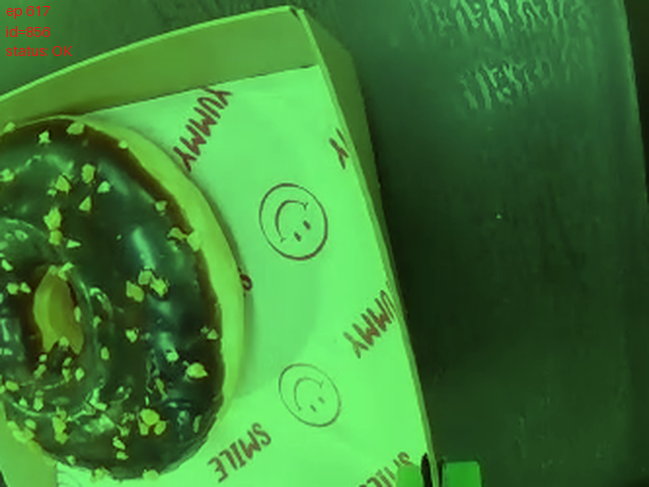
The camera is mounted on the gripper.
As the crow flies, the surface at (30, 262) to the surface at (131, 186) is 32 millimeters.
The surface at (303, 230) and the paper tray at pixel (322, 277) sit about 11 millimeters from each other.
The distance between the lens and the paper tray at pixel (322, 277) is 160 millimeters.
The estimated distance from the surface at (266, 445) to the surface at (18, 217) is 83 millimeters.
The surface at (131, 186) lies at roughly 144 millimeters from the camera.
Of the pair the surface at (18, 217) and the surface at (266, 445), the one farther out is the surface at (266, 445).
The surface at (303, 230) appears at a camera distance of 160 millimeters.
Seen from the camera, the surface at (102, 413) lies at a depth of 152 millimeters.
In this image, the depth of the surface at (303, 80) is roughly 157 millimeters.
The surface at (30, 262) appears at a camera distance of 152 millimeters.
